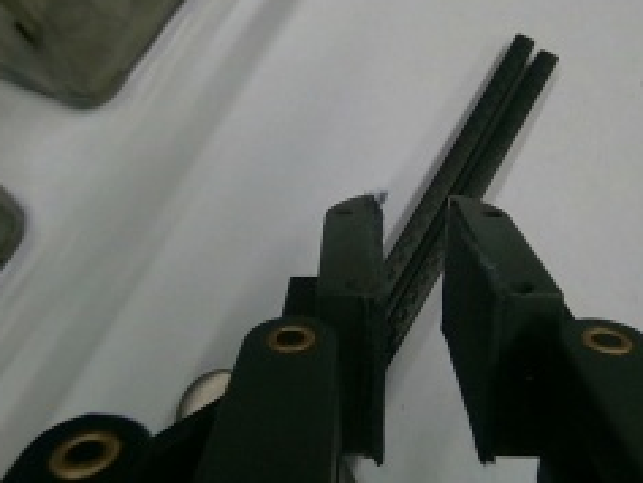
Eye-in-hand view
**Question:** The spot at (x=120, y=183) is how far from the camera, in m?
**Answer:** 0.156 meters.

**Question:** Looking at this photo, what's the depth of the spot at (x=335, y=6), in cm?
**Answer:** 17.9 centimeters.

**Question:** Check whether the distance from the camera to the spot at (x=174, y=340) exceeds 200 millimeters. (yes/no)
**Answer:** No.

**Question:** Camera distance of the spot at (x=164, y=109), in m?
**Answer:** 0.165 meters.

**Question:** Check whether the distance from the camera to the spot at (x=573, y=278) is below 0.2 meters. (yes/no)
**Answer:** Yes.

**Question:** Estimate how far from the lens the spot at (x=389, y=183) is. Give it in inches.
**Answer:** 6.1 inches.

